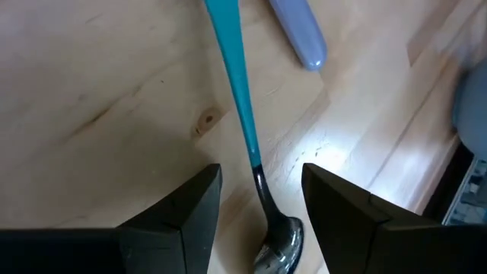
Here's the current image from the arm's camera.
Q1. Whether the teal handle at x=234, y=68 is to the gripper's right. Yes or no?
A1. no

